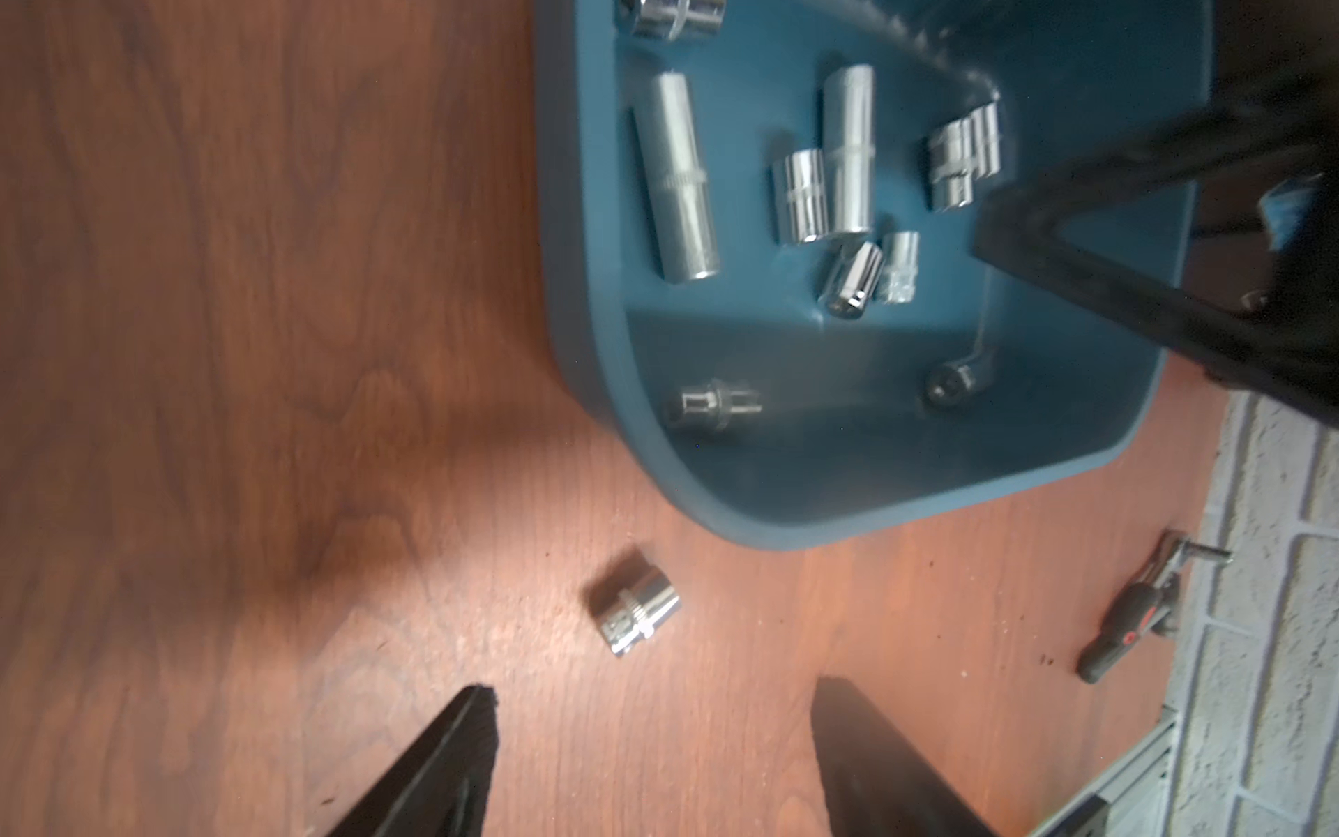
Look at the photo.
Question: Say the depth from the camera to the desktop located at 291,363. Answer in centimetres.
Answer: 10.5

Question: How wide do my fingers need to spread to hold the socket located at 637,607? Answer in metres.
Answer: 0.015

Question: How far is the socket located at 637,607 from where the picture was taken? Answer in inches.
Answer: 5.6

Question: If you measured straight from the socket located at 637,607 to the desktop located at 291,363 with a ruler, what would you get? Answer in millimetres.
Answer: 106

